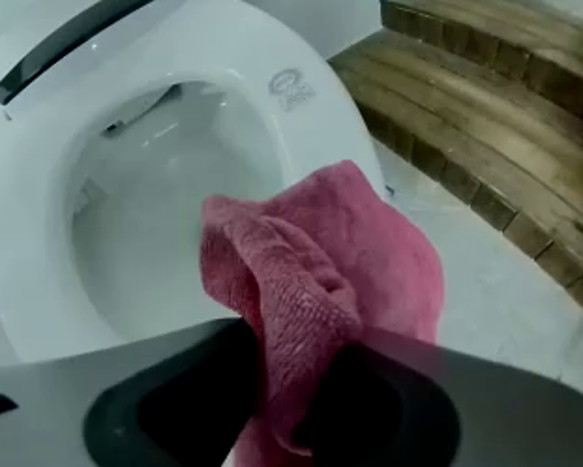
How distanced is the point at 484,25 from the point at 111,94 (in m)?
0.883

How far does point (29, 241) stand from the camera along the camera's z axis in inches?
7.86

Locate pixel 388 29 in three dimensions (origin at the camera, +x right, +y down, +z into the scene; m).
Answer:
(0.347, -0.679, 0.779)

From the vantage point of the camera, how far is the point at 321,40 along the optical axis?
720 mm

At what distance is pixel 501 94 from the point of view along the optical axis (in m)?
0.561

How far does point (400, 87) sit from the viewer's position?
0.653m

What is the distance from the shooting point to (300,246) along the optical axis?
10.1 cm

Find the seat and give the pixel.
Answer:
(313, 132)

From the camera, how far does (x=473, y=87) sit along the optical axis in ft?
1.945

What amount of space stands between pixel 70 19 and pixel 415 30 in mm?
906

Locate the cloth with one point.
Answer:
[313, 291]

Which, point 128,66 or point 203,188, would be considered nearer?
point 128,66

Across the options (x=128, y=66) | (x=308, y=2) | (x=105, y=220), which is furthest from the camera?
(x=308, y=2)

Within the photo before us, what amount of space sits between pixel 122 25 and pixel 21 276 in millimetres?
319

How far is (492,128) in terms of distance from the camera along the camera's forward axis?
53.1 centimetres

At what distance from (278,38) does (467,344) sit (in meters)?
0.574

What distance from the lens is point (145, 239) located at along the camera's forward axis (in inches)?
17.09

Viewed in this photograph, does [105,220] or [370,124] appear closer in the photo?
[105,220]

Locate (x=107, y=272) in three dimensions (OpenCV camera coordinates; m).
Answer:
(-0.284, 0.070, 0.396)
